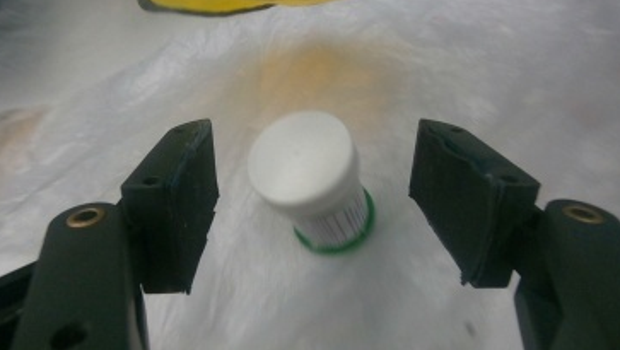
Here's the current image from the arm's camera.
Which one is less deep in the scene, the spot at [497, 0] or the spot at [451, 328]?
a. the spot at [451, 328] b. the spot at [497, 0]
a
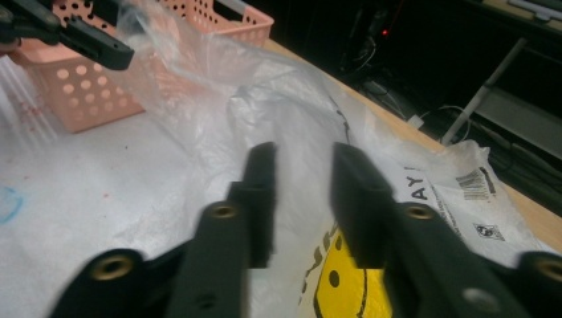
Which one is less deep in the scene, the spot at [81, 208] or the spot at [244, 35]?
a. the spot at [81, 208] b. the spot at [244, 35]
a
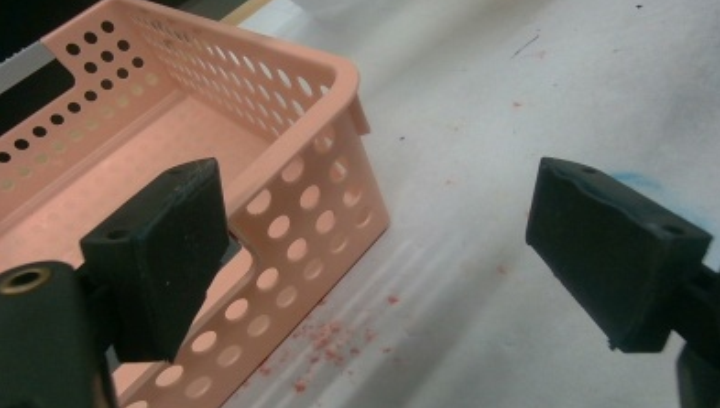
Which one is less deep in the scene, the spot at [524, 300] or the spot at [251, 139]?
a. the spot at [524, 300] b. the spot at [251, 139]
a
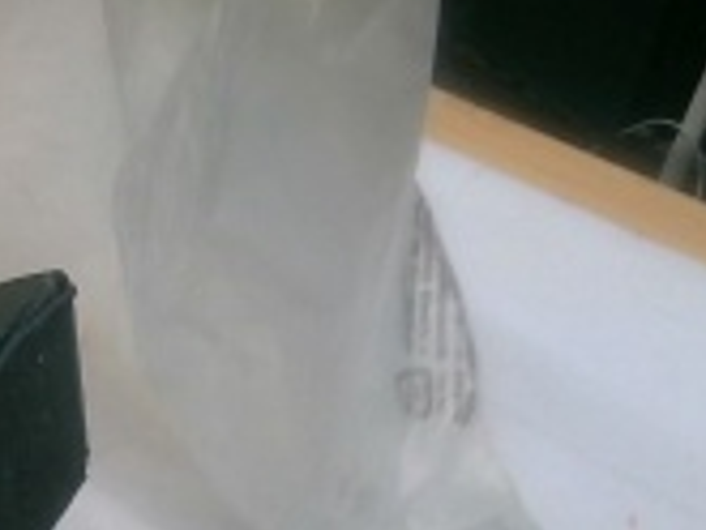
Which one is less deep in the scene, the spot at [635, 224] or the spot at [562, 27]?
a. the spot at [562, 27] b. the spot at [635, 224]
b
